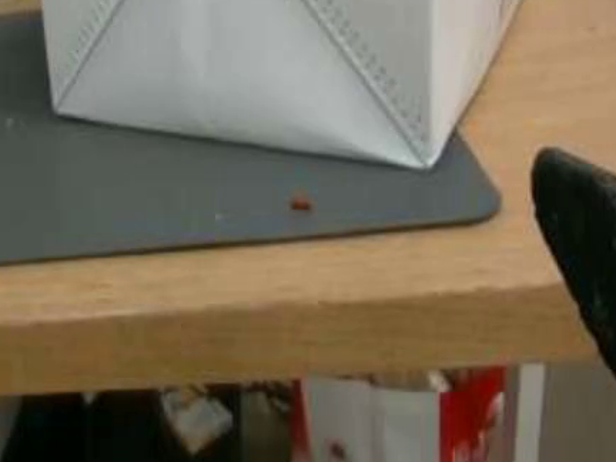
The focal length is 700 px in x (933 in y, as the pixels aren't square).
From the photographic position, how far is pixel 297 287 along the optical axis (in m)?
0.230

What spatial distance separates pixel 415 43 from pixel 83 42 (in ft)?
0.524

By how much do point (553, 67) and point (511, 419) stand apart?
689 mm

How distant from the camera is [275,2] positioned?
10.42 inches

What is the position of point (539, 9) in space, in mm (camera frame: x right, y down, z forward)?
(147, -108, 469)

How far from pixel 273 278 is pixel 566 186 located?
0.127 m

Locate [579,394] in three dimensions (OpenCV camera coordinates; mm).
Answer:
(515, 233, 1486)

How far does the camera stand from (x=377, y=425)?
1.040 m

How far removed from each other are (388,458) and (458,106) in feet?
2.601

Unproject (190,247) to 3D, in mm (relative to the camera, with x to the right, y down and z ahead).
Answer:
(-43, 5, 247)

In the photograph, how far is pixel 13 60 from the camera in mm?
448

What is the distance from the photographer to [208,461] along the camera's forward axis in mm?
1258

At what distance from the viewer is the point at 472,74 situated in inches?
13.19

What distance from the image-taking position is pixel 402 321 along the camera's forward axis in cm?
23.0

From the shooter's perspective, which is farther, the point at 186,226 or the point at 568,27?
the point at 568,27

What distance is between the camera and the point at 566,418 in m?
1.438

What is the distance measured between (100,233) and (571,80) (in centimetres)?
24.0

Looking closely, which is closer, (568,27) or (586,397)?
(568,27)

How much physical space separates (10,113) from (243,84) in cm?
16.0

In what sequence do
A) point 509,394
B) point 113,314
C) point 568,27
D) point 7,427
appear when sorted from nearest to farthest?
point 113,314
point 568,27
point 509,394
point 7,427

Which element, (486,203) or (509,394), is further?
(509,394)

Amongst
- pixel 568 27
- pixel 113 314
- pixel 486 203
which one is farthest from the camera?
pixel 568 27

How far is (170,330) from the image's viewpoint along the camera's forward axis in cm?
22.1
